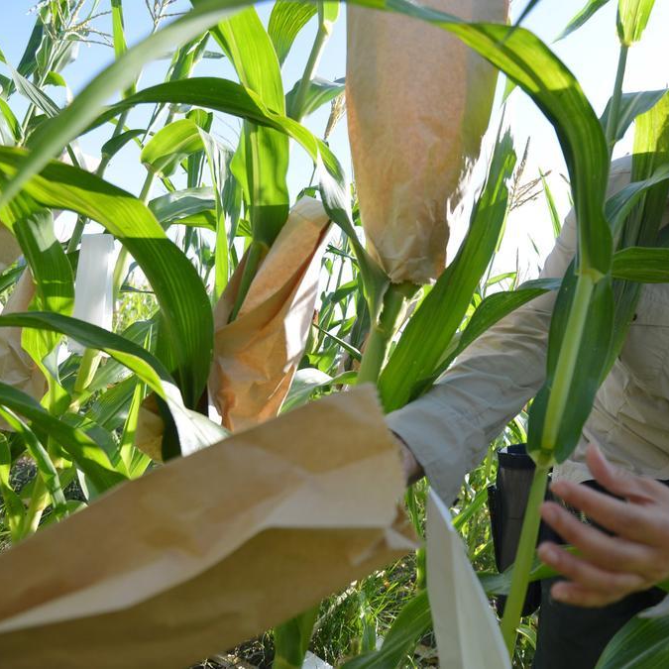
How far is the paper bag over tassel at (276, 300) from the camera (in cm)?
75.0
